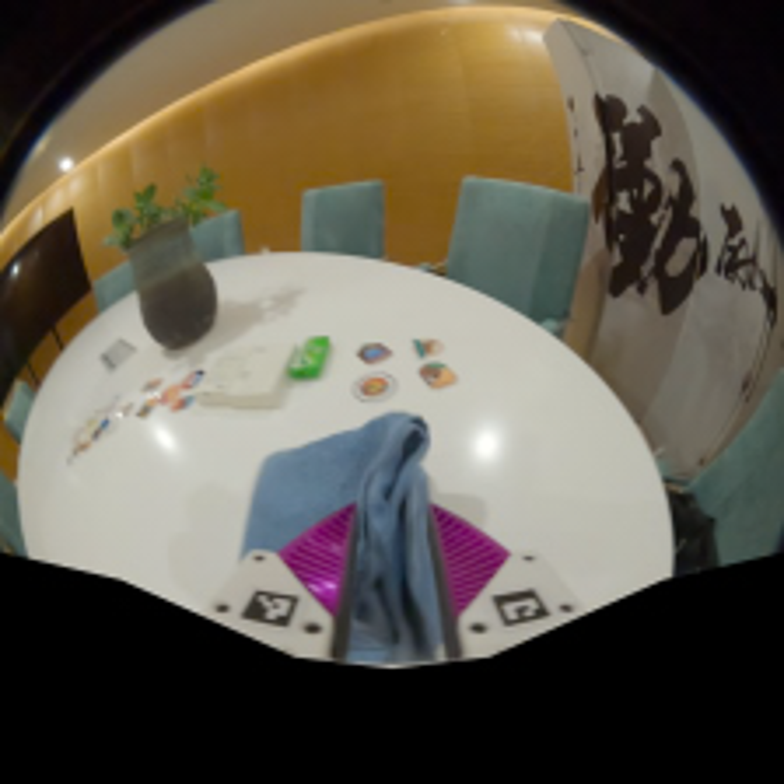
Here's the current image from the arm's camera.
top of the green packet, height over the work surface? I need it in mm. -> 22
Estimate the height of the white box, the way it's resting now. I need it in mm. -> 28
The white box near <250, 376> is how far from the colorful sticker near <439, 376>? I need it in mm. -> 271
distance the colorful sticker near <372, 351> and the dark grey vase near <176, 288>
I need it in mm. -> 437
